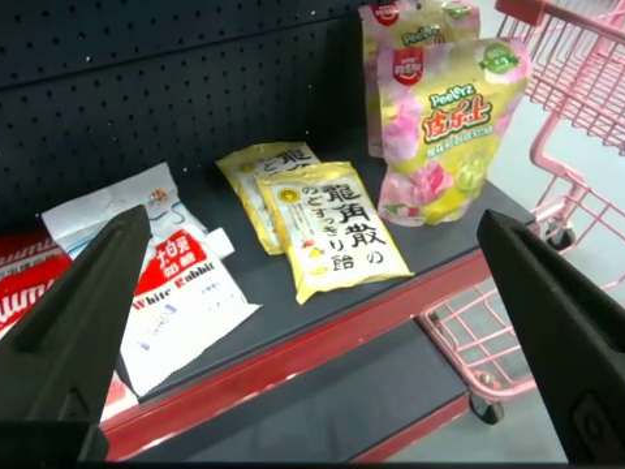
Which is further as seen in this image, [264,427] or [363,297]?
[264,427]

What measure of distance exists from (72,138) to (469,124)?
1.480 feet

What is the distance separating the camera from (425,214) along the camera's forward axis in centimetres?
52.9

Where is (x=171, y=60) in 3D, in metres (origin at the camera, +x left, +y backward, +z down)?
(0.163, -0.485, -0.199)

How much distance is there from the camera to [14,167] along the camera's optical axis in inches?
18.41

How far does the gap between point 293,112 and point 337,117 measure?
3.04 inches

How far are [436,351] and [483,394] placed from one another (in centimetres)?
11.0

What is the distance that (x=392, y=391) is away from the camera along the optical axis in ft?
2.65

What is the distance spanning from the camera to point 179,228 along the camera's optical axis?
0.45m

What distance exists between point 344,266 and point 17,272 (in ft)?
1.09

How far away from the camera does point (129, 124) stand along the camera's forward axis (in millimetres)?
507

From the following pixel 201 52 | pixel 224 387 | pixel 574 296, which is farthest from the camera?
pixel 201 52

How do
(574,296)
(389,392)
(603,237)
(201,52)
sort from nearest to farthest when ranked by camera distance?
(574,296) → (201,52) → (389,392) → (603,237)

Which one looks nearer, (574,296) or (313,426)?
(574,296)

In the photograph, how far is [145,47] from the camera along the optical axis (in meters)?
0.46

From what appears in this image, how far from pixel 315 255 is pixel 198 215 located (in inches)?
6.71

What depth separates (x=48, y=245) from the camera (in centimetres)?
46.7

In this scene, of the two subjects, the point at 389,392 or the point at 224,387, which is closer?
the point at 224,387

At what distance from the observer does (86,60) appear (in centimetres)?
43.8

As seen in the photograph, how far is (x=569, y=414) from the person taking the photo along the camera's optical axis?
9.2cm

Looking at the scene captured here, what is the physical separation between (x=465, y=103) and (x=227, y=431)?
2.058 ft

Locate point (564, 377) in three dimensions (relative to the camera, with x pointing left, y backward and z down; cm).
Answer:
(-5.3, -9.3, 3.0)

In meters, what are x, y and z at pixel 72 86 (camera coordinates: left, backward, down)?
(0.262, -0.451, -0.161)
